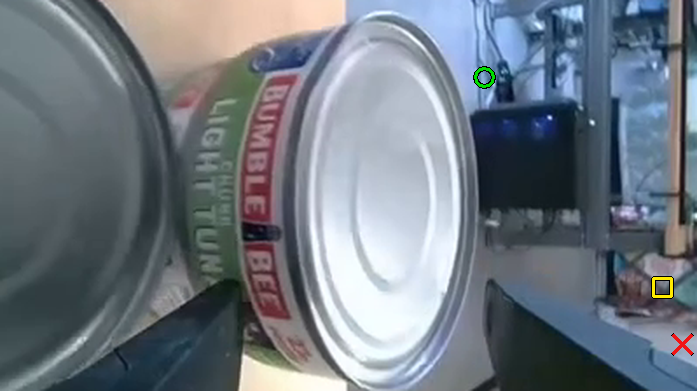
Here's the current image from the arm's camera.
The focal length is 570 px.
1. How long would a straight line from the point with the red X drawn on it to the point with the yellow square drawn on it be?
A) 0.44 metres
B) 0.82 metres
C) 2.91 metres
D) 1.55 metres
A) 0.44 metres
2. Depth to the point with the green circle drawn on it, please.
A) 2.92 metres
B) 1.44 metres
A) 2.92 metres
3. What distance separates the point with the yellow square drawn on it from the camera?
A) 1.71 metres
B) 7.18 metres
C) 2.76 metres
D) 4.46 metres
D) 4.46 metres
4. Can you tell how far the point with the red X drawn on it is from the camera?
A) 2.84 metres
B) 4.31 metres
B) 4.31 metres
